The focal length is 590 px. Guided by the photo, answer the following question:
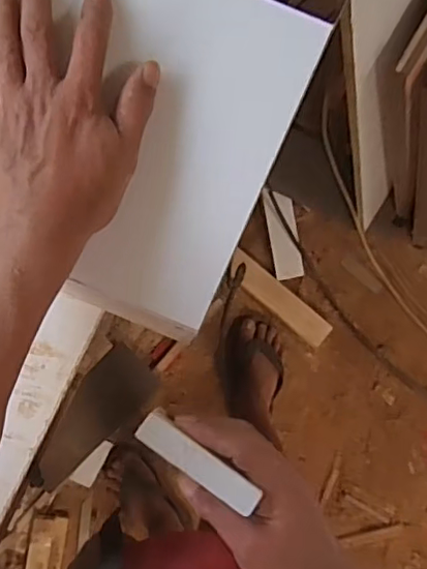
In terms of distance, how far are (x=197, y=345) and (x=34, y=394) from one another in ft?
2.569

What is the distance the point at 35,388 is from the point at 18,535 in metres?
0.885

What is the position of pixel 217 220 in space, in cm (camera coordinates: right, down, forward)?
(0.0, -3.8, 37.4)

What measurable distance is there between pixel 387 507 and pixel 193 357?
1.627ft

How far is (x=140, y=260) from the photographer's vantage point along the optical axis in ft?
1.198

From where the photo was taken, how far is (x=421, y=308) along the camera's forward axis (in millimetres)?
1234

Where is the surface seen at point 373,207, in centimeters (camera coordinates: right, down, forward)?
(28.5, -13.8, 118.8)

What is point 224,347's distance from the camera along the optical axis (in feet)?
3.818

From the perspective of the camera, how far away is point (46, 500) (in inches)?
44.27

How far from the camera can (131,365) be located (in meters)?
1.149

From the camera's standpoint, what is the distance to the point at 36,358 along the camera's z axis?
14.92 inches

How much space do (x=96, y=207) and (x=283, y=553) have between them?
23.1 centimetres

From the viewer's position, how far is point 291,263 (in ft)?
3.876

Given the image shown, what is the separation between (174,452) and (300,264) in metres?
0.868

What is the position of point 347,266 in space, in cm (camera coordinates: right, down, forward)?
(24.7, -2.9, 121.4)

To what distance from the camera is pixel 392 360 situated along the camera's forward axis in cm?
123.3

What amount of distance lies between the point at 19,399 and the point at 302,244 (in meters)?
0.882

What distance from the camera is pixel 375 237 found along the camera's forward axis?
3.954 ft

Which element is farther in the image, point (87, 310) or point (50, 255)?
point (87, 310)
